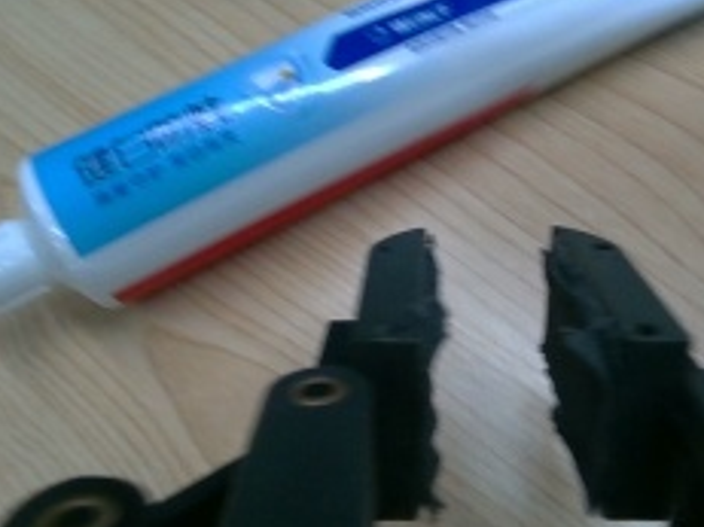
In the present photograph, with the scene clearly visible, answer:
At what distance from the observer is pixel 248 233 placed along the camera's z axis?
0.15 metres

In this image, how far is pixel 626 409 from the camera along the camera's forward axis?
0.241ft

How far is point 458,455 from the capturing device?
132 mm

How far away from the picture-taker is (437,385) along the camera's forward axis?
140 mm

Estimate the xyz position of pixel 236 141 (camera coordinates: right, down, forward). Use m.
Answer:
(-0.024, -0.026, 0.143)

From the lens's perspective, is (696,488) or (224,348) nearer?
(696,488)

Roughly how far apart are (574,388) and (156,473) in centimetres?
9.6

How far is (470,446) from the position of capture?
0.13 m

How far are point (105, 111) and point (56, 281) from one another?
6.6 cm

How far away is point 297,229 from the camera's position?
0.546 feet

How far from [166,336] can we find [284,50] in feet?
0.23

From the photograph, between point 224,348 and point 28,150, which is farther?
point 28,150

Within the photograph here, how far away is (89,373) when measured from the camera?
16.0 cm

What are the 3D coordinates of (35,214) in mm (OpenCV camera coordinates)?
(-64, -10, 143)

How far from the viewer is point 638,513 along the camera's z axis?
7.6 centimetres

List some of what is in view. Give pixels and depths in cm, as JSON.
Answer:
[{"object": "tube", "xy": [352, 95], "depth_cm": 14.6}]

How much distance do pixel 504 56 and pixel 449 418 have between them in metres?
0.08

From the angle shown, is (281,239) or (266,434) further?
(281,239)
